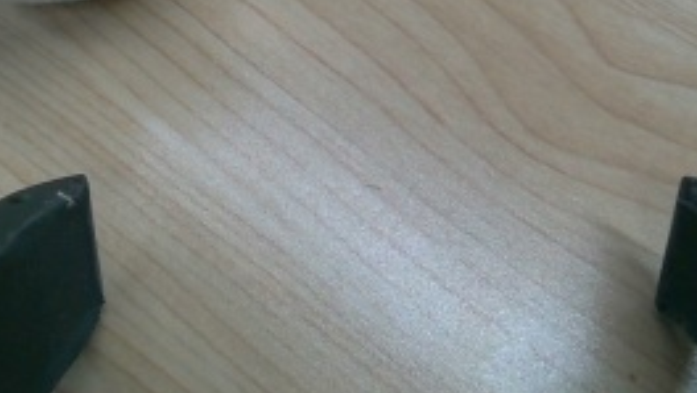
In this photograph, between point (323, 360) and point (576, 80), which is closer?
point (323, 360)

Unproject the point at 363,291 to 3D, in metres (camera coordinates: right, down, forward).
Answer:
(0.002, 0.016, 0.100)

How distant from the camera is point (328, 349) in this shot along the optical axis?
0.096m

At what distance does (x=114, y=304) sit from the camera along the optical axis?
98mm

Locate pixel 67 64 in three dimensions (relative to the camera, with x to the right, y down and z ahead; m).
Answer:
(-0.059, -0.028, 0.117)

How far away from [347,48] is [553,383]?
0.243ft

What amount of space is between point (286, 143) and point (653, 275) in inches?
2.75

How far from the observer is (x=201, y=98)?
11.4cm

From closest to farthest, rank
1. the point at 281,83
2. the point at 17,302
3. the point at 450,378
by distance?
the point at 17,302, the point at 450,378, the point at 281,83

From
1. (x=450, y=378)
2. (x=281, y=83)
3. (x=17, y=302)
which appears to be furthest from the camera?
(x=281, y=83)

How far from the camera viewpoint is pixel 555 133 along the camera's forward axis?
4.46 inches

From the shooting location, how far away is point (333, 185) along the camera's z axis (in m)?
0.108

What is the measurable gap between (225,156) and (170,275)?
2.5 cm

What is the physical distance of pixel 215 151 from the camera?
110 millimetres

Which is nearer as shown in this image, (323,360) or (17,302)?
(17,302)

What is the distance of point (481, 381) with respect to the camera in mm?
95

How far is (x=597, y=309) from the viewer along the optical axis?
0.100 metres

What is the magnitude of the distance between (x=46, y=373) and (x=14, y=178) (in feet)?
0.169

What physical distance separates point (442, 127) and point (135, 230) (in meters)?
0.061

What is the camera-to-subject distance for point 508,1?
126mm

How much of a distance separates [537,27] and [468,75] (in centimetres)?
2.0

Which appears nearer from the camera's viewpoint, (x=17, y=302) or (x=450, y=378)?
(x=17, y=302)

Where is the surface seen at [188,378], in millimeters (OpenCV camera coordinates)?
(-26, 29, 94)
